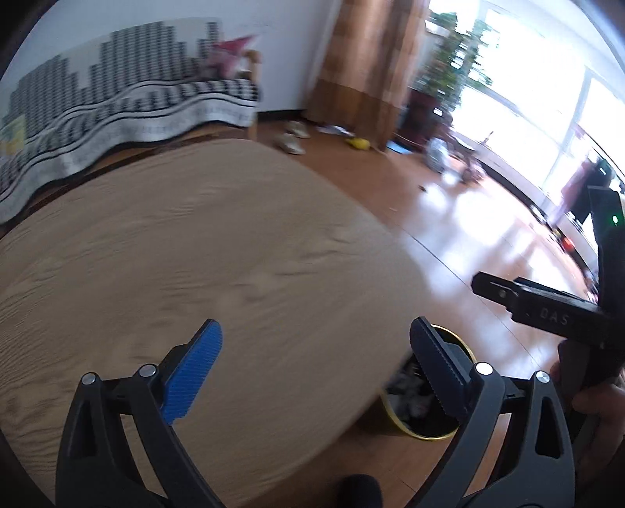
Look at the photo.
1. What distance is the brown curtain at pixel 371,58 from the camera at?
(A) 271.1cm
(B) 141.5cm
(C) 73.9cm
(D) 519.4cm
(B)
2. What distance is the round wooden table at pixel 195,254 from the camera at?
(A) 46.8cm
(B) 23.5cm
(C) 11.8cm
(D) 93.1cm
(B)
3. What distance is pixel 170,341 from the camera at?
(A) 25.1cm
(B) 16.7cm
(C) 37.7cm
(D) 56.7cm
(B)
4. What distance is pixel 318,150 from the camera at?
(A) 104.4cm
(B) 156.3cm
(B)
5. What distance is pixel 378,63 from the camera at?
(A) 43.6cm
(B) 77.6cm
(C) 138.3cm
(C)
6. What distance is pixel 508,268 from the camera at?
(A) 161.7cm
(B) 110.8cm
(B)
